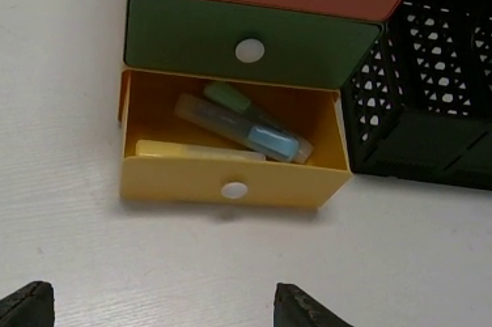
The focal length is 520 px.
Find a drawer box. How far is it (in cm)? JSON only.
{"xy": [177, 34], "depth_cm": 37.6}
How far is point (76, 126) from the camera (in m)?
0.47
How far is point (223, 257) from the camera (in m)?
0.43
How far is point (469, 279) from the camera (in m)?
0.46
